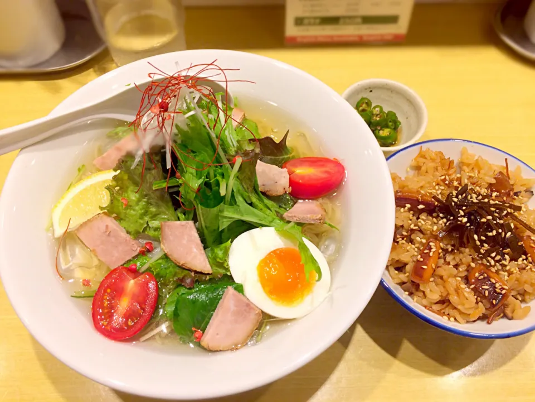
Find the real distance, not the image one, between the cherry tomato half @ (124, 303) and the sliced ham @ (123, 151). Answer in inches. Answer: approx 3 in
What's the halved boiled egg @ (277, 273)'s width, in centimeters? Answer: About 4 cm.
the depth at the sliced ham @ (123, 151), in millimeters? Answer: Roughly 280 mm.
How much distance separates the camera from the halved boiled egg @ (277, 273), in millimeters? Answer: Roughly 253 mm.
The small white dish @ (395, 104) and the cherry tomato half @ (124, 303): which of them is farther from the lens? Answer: Looks like the small white dish.
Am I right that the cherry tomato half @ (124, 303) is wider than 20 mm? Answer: yep
